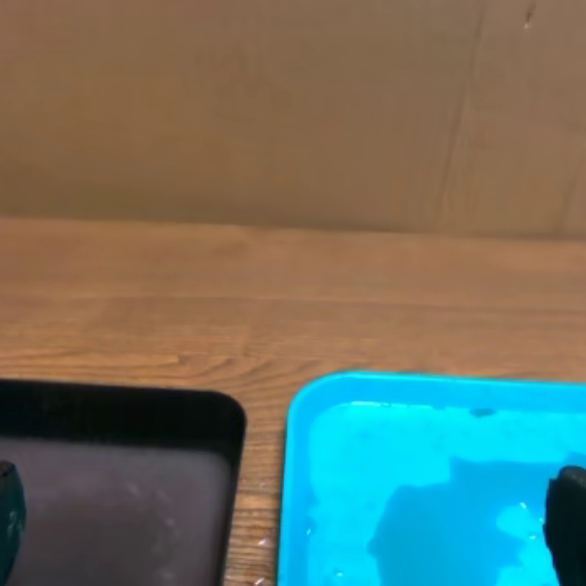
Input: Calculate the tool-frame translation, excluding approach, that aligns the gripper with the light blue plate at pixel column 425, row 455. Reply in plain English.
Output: Aligning the claw with the light blue plate at pixel column 425, row 455 in the tool frame takes 8.4 centimeters right and 15.2 centimeters down.
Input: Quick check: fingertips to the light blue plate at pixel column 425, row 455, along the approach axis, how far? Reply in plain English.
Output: Only counting the approach direction, the light blue plate at pixel column 425, row 455 is forward of the fingertip plane by 17.6 centimeters.
